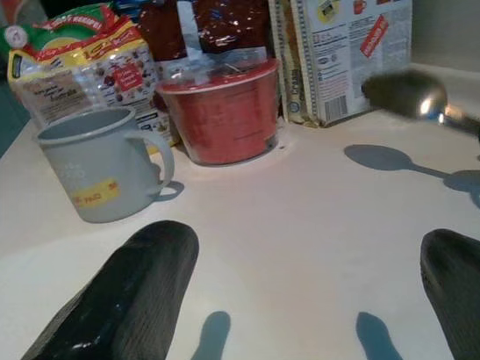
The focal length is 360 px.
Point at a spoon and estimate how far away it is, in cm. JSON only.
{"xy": [412, 94], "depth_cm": 24.7}
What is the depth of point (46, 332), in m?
0.061
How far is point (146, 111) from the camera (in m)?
0.411
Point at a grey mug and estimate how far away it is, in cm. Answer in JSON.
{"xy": [95, 149], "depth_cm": 27.6}
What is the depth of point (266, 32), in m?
0.411
